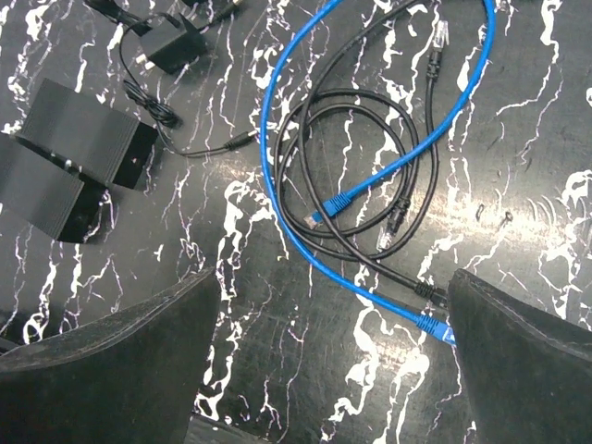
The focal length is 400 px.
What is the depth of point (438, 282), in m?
0.323
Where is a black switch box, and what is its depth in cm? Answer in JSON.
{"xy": [55, 199], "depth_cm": 39.8}
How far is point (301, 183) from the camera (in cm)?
36.2
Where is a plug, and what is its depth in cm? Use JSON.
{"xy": [174, 42], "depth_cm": 37.7}
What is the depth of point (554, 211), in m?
0.307
